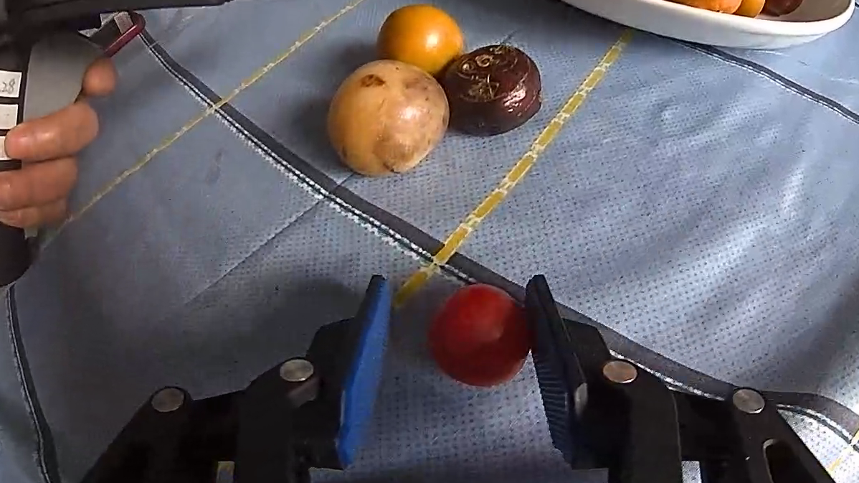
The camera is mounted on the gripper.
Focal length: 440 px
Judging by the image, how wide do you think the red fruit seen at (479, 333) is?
Around 0.026 meters.

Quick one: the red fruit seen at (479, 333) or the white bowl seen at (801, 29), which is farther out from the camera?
The white bowl.

